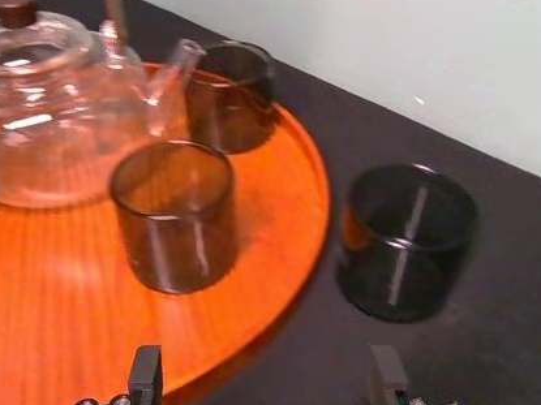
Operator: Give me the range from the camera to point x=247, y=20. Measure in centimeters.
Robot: About 53.4 cm.
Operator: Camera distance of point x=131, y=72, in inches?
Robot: Somewhere near 13.1 in.
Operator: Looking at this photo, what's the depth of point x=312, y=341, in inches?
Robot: Depth: 10.5 in.
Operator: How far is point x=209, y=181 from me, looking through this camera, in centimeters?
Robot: Looks like 29.9 cm.
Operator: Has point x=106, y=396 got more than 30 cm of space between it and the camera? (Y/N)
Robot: N
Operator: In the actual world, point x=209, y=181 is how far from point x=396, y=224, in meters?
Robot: Close to 0.113 m.
